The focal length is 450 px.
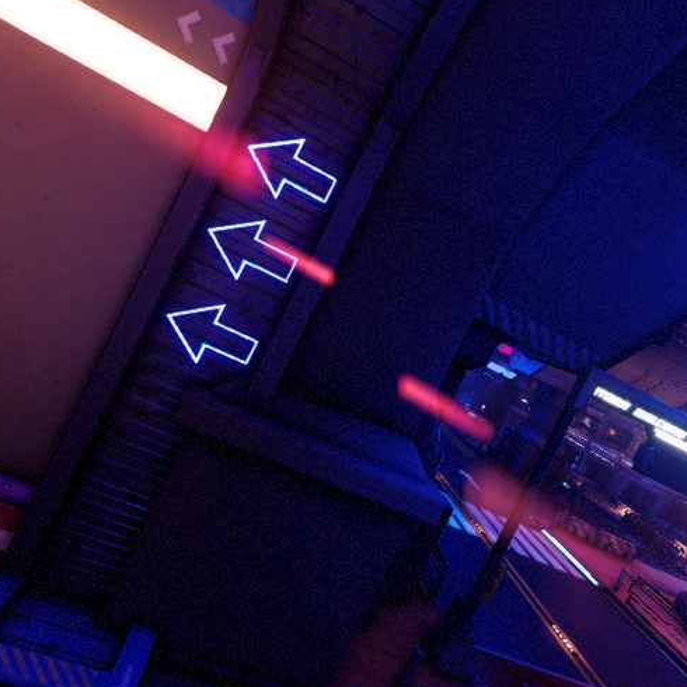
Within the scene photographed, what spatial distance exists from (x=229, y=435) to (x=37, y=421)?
335cm

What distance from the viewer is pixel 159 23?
6419mm

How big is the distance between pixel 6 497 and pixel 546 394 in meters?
34.7

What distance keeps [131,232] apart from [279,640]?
706 centimetres

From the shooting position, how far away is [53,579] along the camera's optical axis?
7.38 metres

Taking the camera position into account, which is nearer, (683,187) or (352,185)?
(352,185)

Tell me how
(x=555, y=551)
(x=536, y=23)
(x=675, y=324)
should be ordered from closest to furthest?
(x=536, y=23), (x=675, y=324), (x=555, y=551)

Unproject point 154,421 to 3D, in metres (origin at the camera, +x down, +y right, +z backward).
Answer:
(1.20, -2.93, -7.21)

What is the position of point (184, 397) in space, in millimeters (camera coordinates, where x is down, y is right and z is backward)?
(754, -2262, -6570)

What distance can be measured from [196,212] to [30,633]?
638 centimetres

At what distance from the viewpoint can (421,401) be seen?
25.6ft

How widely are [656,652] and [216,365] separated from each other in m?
19.3

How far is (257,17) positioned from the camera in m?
5.96

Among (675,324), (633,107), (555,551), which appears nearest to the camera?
(633,107)

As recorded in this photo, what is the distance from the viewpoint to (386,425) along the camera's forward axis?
7.78 m

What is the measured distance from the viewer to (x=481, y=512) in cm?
2237

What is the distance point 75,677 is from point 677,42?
36.4 feet

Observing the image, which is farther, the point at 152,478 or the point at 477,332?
the point at 477,332

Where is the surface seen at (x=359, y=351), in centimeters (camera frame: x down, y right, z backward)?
(11, 29, -752)

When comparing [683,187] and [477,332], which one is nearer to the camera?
[683,187]

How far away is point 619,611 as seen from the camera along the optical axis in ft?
59.7

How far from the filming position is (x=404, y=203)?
285 inches

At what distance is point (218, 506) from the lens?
7.17 metres
